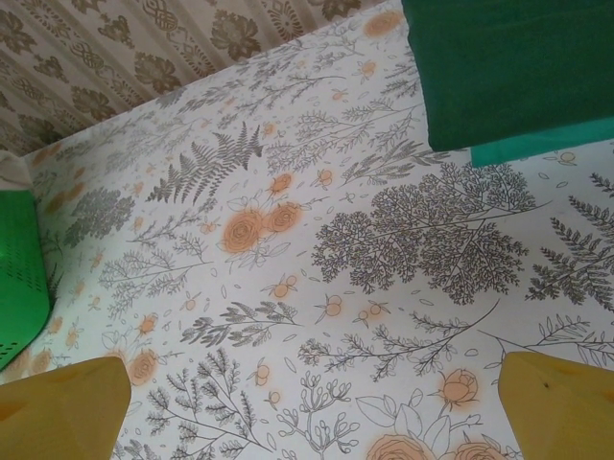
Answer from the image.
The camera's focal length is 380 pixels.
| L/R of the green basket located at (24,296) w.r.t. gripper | Left |
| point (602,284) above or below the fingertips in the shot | Above |
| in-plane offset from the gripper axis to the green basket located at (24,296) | Left: 11.5 inches, down: 6.0 inches |
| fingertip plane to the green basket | 9.8 inches |
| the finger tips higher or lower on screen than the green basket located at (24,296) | Lower |
